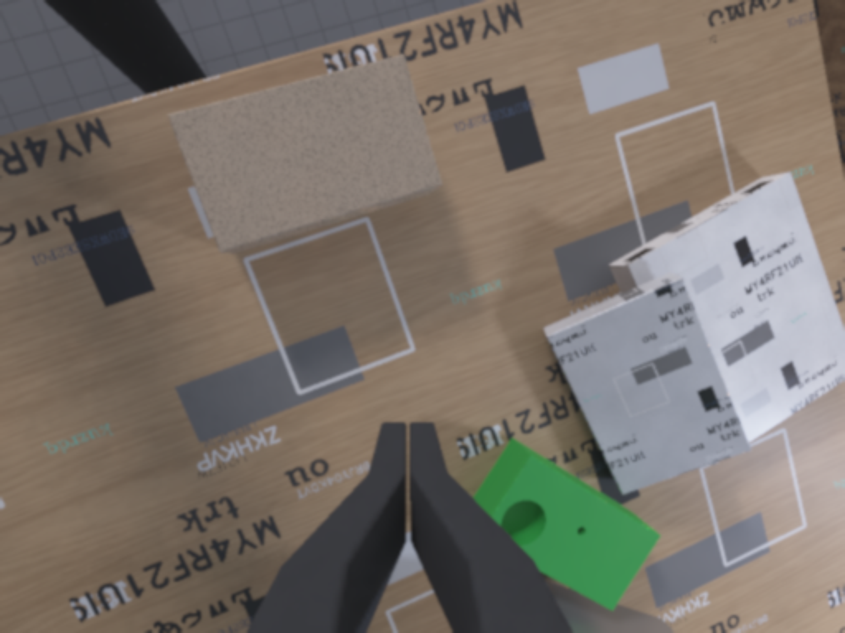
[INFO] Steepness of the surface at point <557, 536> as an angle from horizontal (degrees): 0 deg
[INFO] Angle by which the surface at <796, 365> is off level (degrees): 0 deg
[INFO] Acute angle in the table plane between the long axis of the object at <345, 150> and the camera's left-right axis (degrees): 18 deg
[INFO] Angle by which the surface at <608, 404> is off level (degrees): 20 deg
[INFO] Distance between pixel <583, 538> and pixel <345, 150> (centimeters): 23.0 cm
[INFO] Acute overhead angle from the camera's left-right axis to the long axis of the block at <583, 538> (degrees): 34 deg
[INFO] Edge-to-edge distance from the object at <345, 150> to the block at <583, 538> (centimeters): 14.2 cm
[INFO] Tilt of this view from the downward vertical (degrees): 13 deg
